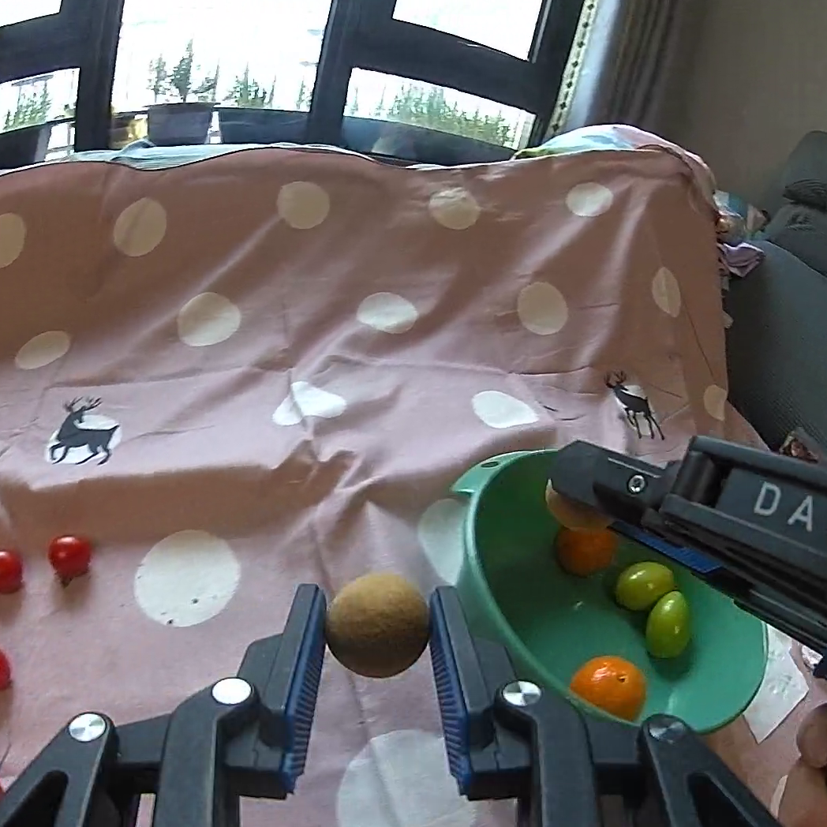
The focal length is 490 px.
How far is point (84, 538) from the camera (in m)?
0.27
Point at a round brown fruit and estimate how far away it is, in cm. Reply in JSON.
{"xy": [376, 625], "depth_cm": 10.9}
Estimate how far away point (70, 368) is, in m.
0.40
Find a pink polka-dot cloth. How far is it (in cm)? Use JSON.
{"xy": [262, 374], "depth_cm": 43.7}
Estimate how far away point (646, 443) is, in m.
0.50
